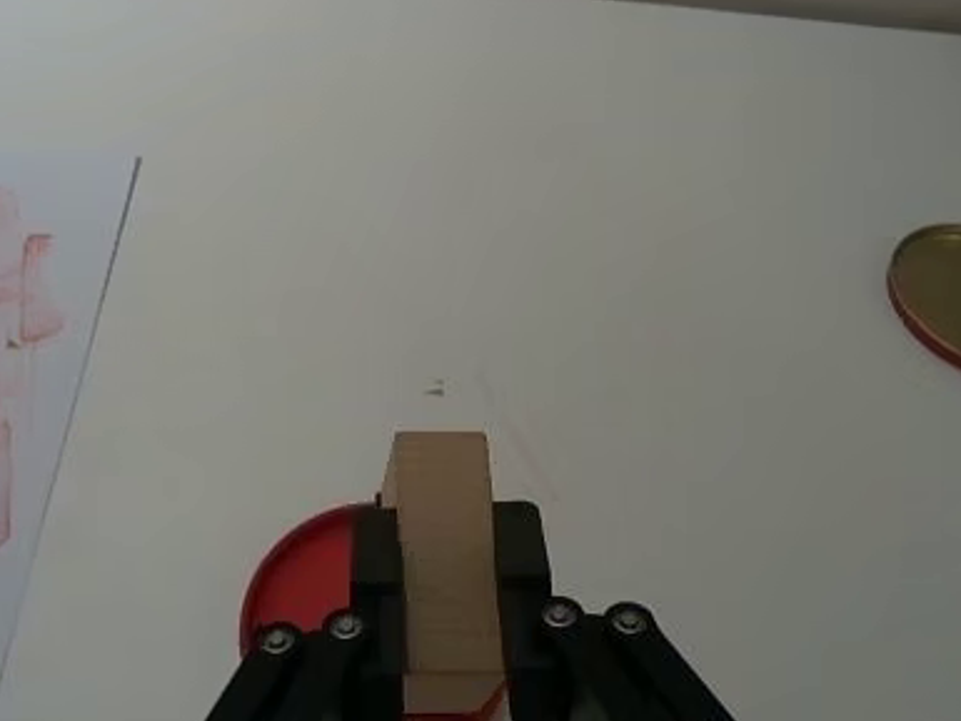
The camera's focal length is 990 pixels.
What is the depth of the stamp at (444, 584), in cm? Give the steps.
Real span ≈ 4.6 cm
Edges: (432, 432), (454, 711)
Apparent span = sqrt((454 - 432)^2 + (711 - 432)^2) = 280 px
Depth = focal length * real span / apparent span = 990 * 4.6 / 280 = 16.3 cm
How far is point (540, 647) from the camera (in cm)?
14.6
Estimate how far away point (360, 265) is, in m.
0.315
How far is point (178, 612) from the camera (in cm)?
23.9
